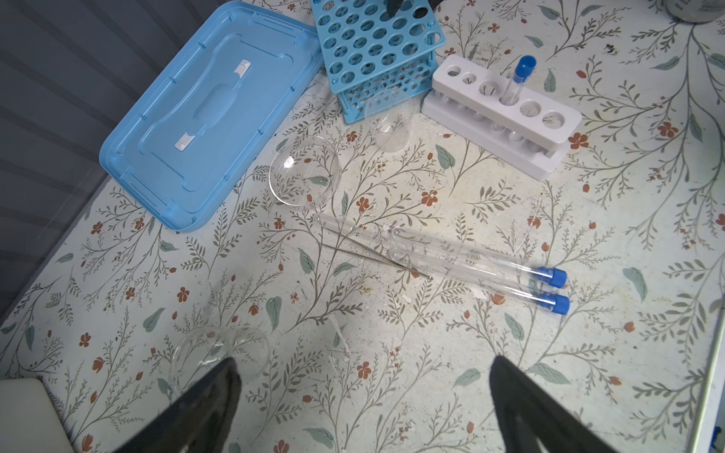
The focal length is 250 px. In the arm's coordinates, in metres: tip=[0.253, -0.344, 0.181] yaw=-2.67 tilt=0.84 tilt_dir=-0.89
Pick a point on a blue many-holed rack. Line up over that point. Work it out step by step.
Blue many-holed rack: pixel (378, 49)
Where the gripper would land: (399, 344)
Error right in the image: about -0.001 m
Error up in the image: about 0.289 m
Image right, in the arm's axes = (cos(yaw), sin(yaw)) = (cos(-2.67), sin(-2.67)) = (-0.891, -0.454)
Image up, in the arm's axes = (-sin(yaw), cos(yaw)) = (0.454, -0.891)
Move = error right * image right + error up * image up = -0.001 * (-0.891, -0.454) + 0.289 * (0.454, -0.891) = (0.132, -0.257) m
Goal = tip + move = (0.253, -0.344) + (0.132, -0.257) = (0.385, -0.601) m
Distance to move = sqrt(0.132^2 + (-0.257)^2) = 0.289 m
Lined up to begin with (within 0.02 m)? 0.289 >= 0.02, so no
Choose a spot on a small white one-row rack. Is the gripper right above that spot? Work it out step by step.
Small white one-row rack: pixel (525, 131)
Where the gripper would land: (399, 344)
Error right in the image: about 0.131 m
Error up in the image: about 0.175 m
Image right, in the arm's axes = (cos(yaw), sin(yaw)) = (cos(-2.67), sin(-2.67)) = (-0.891, -0.454)
Image up, in the arm's axes = (-sin(yaw), cos(yaw)) = (0.454, -0.891)
Move = error right * image right + error up * image up = 0.131 * (-0.891, -0.454) + 0.175 * (0.454, -0.891) = (-0.037, -0.215) m
Goal = tip + move = (0.253, -0.344) + (-0.037, -0.215) = (0.216, -0.559) m
Distance to move = sqrt((-0.037)^2 + (-0.215)^2) = 0.218 m
Lined up (within 0.02 m)? 0.218 >= 0.02, so no
